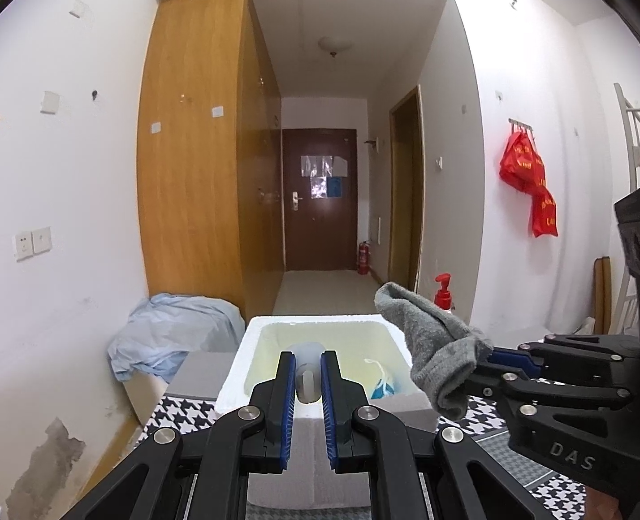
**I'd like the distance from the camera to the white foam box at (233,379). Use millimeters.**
~207 mm

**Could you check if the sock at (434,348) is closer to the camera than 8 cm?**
no

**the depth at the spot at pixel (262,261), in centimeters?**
~203.4 cm

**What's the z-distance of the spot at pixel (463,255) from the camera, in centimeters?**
~150.1 cm

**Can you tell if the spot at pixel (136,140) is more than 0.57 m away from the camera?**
yes

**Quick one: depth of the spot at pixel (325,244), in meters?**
~3.952 m

